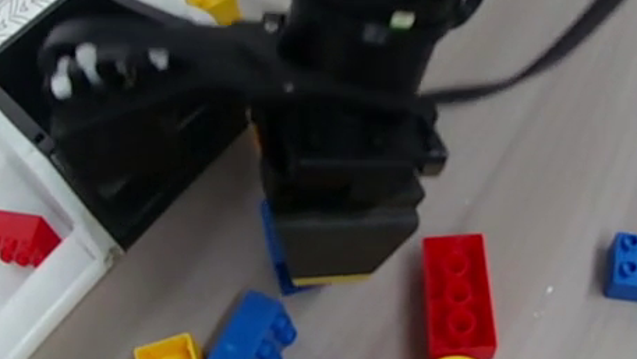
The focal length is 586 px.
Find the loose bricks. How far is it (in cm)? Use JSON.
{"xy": [459, 297], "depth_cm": 27.6}
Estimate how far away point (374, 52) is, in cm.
19.0
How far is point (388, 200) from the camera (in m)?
0.222
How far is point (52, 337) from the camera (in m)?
0.286
